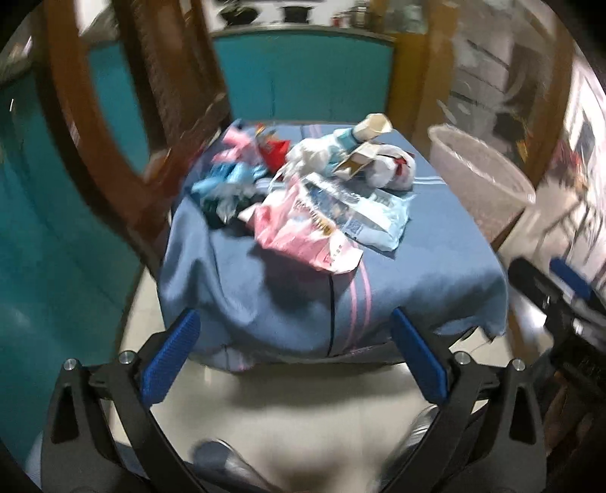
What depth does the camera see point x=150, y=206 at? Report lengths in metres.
0.21
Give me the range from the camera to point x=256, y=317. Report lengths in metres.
0.21
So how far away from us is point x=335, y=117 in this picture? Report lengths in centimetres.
156
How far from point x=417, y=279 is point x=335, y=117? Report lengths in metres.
1.69
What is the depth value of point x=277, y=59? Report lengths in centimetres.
120
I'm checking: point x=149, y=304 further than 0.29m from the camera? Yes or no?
Yes.
